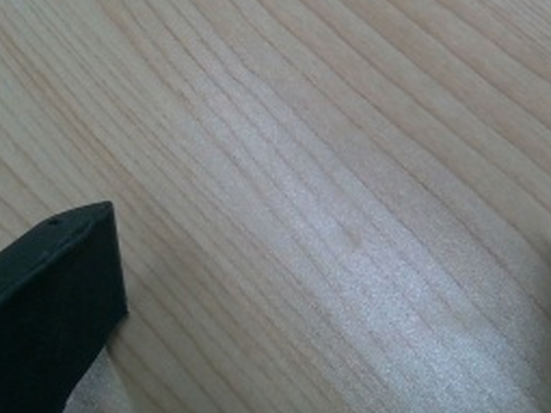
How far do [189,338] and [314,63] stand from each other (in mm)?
75

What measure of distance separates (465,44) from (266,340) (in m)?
0.093

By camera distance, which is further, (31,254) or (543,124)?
(543,124)

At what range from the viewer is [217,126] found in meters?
0.117

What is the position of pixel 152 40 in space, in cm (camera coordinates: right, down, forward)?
(-3.4, -4.6, 13.0)

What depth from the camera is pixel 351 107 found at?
117 mm

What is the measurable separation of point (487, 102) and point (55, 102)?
4.33 inches

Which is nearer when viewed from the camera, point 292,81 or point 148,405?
point 148,405

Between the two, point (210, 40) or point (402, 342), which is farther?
point (210, 40)

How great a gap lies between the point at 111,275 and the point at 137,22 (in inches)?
3.21

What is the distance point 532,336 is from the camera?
9.1cm

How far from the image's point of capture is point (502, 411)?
0.086m

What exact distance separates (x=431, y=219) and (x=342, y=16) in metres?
0.064

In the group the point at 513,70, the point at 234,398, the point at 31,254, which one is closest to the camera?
the point at 31,254

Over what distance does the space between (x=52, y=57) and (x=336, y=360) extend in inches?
4.22

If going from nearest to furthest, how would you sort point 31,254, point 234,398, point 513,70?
point 31,254 → point 234,398 → point 513,70

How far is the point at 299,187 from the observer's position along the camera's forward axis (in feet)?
0.355

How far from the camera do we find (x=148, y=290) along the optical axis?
0.101 m

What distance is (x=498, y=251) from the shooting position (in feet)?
0.324

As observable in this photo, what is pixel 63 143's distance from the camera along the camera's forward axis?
0.386 feet

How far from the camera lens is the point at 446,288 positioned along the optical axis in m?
0.096

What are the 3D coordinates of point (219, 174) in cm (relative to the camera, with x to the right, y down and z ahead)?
(-1.3, -0.8, 11.1)

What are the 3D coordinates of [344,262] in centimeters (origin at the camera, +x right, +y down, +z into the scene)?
(1.5, 1.2, 10.0)
